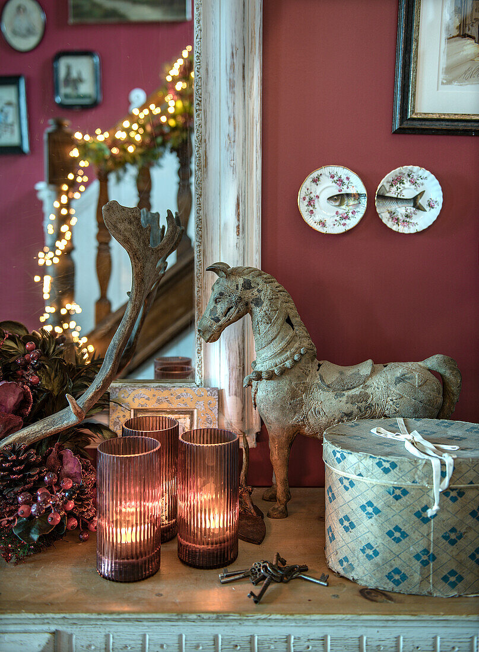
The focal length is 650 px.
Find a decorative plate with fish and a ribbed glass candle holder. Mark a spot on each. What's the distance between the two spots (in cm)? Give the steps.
Decorative plate with fish: at (332, 200), depth ≈ 113.3 cm
Ribbed glass candle holder: at (128, 508), depth ≈ 87.2 cm
Gap in the image plane ≈ 55.7 cm
Depth gap = 113.3 − 87.2 = 26.1 cm
Straight-line distance = √(gap in the image plane² + depth gap²) = √(55.7² + 26.1²) = 61.5 cm
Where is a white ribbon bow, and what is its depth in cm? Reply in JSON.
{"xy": [424, 454], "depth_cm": 84.1}
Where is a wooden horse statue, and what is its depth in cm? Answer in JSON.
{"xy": [313, 380], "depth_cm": 100.8}
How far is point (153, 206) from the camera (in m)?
1.129
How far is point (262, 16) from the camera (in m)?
1.098
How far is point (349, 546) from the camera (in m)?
0.870
